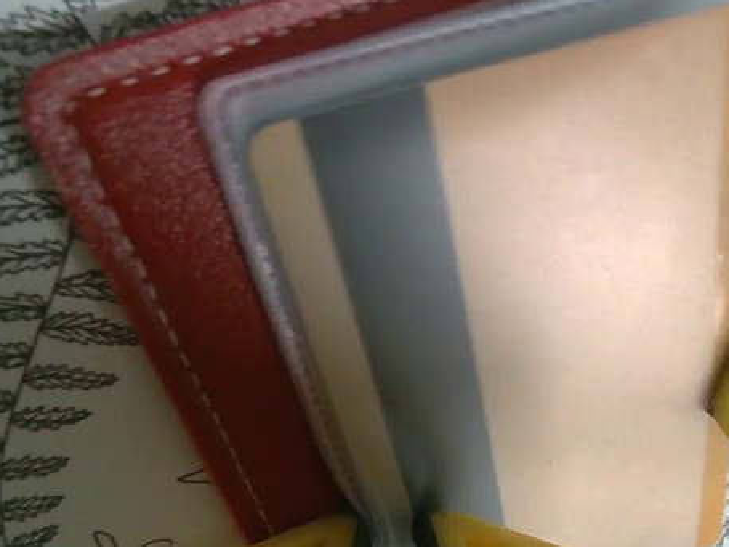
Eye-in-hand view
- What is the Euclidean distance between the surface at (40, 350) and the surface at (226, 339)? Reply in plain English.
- distance from the surface at (40, 350) to the surface at (226, 339) is roughly 1.9cm
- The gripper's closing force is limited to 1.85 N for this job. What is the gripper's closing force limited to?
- The closing force is limited to 1.85 N.
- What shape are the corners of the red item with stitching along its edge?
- The corner in view is rounded.
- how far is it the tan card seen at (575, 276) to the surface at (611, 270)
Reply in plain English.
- Taking depth into account, the tan card seen at (575, 276) and the surface at (611, 270) are 0.4cm apart.
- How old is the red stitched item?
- The photo doesn't show how old it is, so I can't tell.
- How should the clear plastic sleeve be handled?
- Grip it gently, without creasing it.
